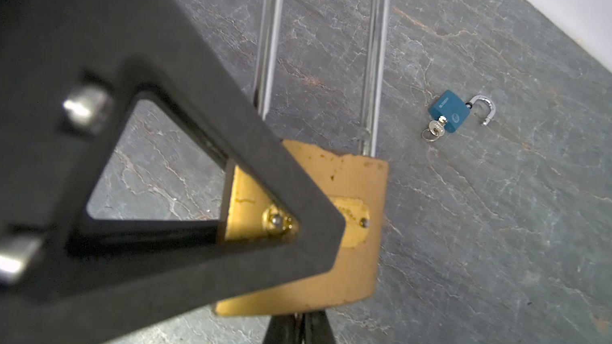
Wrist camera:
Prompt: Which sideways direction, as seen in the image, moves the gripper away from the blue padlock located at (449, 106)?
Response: left

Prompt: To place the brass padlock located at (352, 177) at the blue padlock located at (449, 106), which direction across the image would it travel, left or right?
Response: right

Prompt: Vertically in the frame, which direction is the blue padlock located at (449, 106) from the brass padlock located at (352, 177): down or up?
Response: up

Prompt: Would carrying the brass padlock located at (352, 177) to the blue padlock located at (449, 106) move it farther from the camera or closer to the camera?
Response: farther

